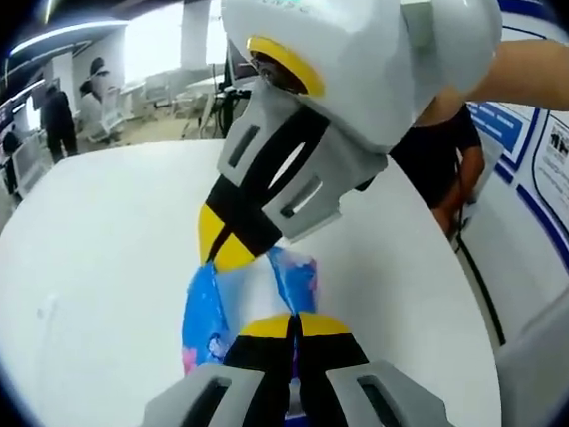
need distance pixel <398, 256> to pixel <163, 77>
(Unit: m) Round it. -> Around 4.58 m.
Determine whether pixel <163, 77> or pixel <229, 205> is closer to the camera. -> Pixel <229, 205>.
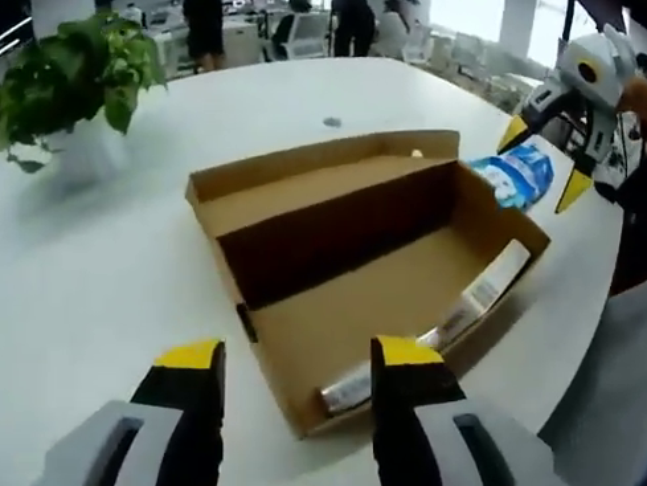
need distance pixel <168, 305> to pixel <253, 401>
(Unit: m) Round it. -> Around 0.13 m.
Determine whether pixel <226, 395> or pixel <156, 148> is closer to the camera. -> Pixel <226, 395>.
